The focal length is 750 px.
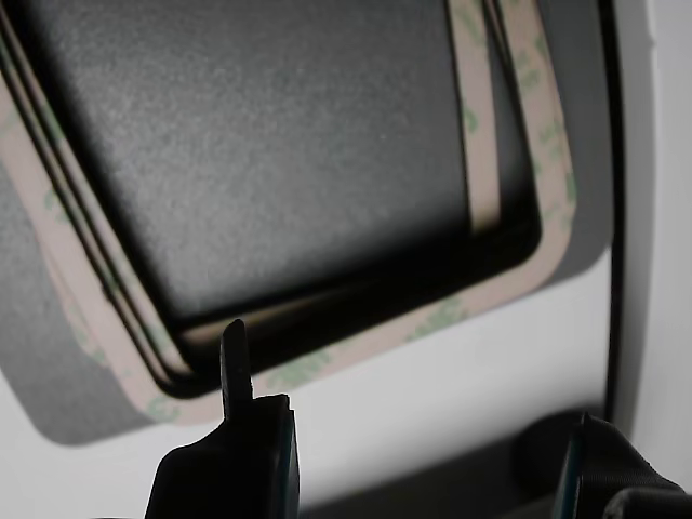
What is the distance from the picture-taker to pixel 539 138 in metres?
0.230

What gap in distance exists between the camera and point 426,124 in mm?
252

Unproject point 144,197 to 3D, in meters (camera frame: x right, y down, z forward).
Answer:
(-0.071, -0.026, 0.238)

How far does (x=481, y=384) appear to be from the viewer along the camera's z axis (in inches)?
12.73

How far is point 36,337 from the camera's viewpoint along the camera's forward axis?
0.250 metres

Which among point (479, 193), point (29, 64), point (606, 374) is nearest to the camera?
point (29, 64)

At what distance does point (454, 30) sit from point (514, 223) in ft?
0.253

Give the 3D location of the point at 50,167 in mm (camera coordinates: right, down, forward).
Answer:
(-89, -32, 196)

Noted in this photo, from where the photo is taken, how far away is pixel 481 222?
0.272m

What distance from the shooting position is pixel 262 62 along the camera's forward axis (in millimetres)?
226

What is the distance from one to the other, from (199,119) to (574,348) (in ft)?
0.653

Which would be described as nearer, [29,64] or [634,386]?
[29,64]

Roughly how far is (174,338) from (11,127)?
0.322 feet

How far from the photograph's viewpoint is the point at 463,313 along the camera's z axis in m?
0.255

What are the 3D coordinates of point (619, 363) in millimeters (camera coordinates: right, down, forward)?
(133, 45, 359)

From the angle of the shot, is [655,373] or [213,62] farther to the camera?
[655,373]

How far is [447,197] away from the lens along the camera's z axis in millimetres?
268

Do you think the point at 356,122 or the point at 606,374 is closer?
the point at 356,122

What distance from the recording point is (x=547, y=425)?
1.153 ft

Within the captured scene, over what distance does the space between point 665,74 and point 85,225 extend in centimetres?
23.3

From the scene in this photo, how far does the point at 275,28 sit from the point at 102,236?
0.084m

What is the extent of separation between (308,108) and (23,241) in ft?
0.352

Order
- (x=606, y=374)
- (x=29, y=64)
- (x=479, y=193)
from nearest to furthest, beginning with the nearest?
(x=29, y=64)
(x=479, y=193)
(x=606, y=374)
